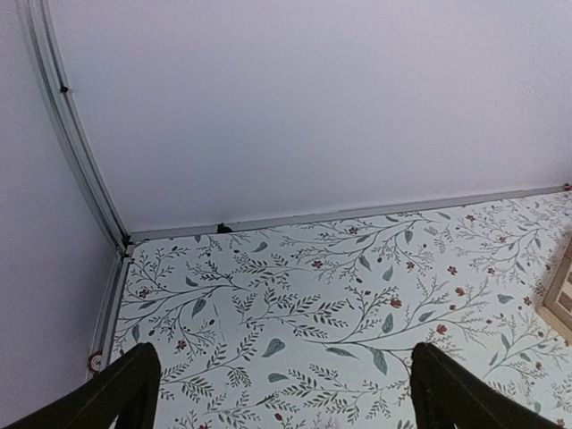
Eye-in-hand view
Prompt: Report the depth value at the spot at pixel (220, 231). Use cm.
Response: ~50.0 cm.

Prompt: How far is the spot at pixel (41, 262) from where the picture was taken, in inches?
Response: ~11.4 in.

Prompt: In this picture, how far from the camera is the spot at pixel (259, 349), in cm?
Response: ~34.5 cm.

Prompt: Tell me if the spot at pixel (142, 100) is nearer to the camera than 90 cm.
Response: Yes.

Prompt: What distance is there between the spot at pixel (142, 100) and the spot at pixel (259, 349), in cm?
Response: ~35.6 cm.

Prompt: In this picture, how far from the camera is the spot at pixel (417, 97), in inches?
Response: ~16.2 in.

